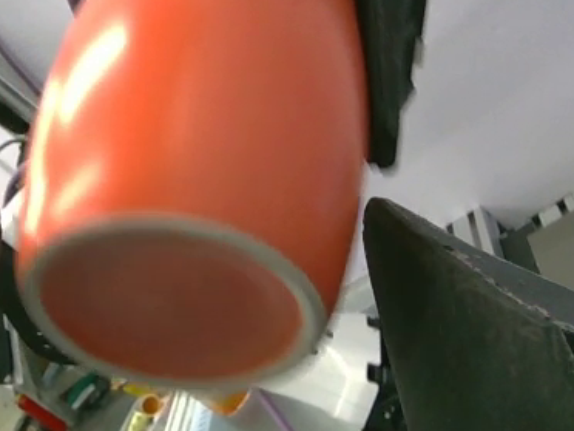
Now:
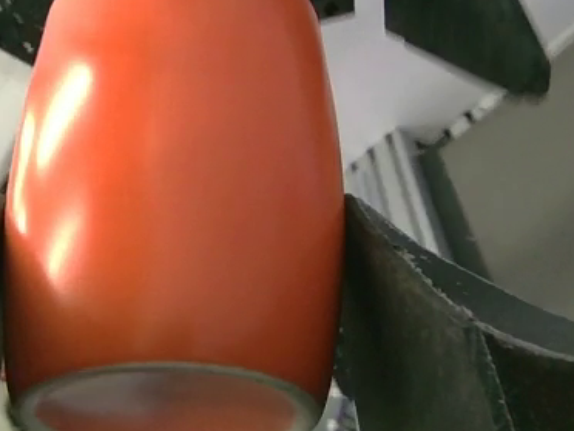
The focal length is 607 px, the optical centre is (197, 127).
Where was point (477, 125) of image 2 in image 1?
[568, 216]
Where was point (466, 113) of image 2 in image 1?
[559, 202]
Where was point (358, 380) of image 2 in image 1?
on the gripper
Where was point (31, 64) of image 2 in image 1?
hidden
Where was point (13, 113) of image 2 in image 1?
hidden
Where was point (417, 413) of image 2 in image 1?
on the gripper
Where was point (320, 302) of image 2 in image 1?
moved
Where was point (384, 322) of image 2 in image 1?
on the gripper
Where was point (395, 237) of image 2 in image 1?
on the gripper
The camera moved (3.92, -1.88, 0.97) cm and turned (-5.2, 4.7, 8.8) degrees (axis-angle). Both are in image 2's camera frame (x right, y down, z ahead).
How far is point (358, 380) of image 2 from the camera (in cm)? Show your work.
Same point in image 1: it moves with the camera, so can't triangulate
Depth ~ 12.2 cm
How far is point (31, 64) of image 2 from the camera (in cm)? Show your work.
Same point in image 1: hidden, so can't triangulate
Depth ~ 31.1 cm
